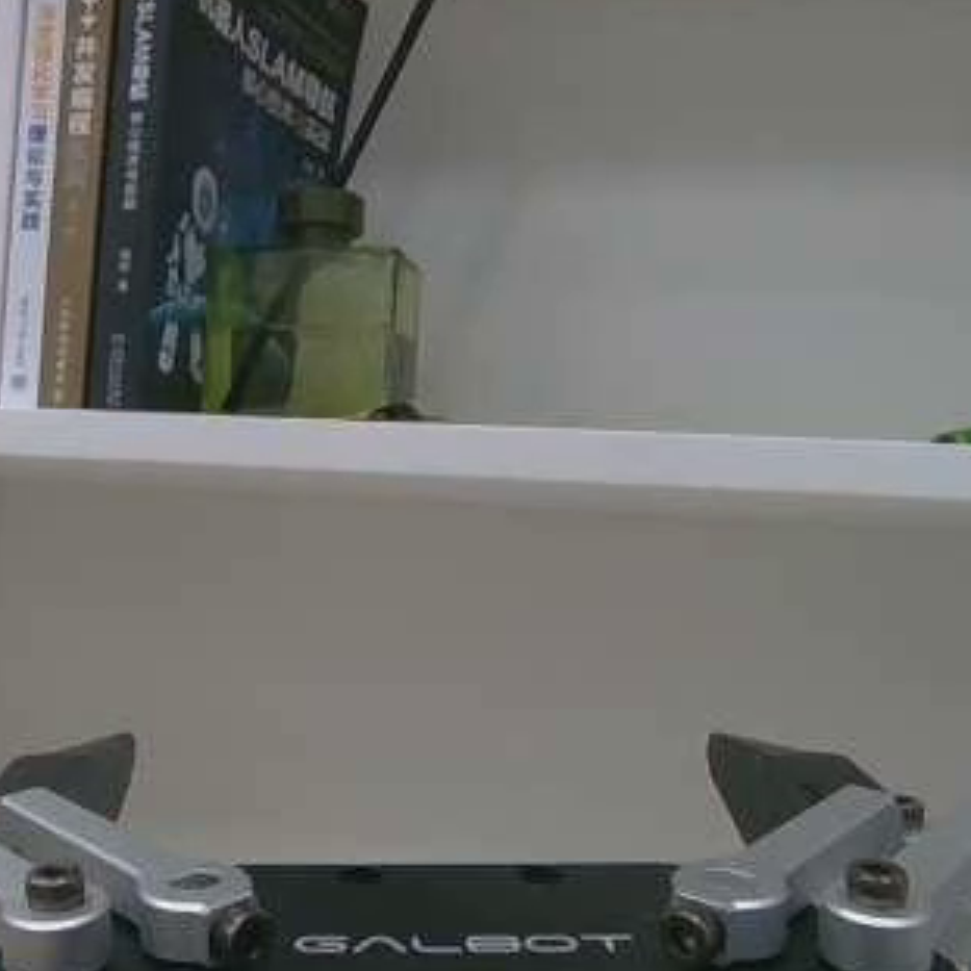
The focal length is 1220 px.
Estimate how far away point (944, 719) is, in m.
0.59
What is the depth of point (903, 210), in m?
0.61
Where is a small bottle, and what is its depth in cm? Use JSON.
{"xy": [310, 326], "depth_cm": 53.7}
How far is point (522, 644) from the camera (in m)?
0.63
